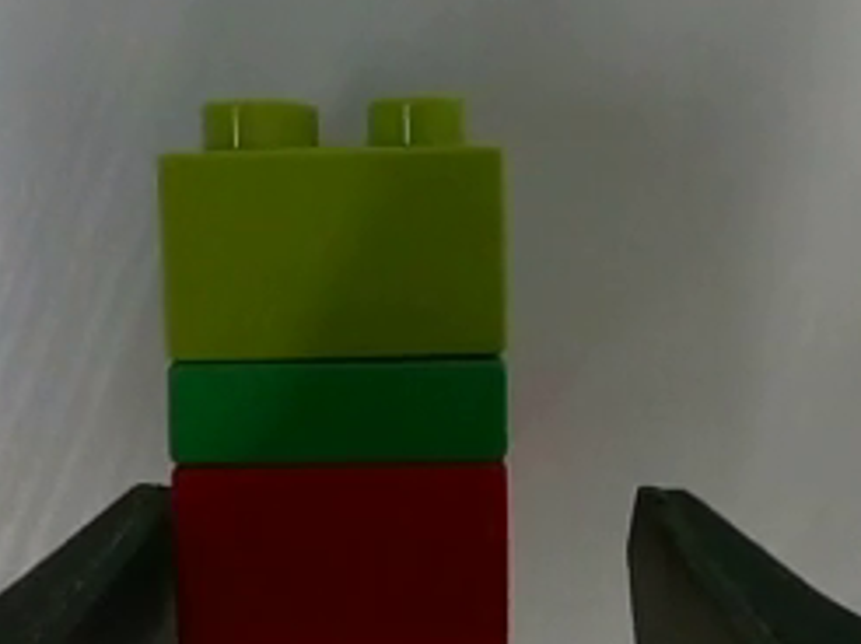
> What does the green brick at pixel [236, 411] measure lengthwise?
around 1.2 in
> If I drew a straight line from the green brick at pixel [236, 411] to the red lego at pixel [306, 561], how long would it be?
About 0.6 in apart.
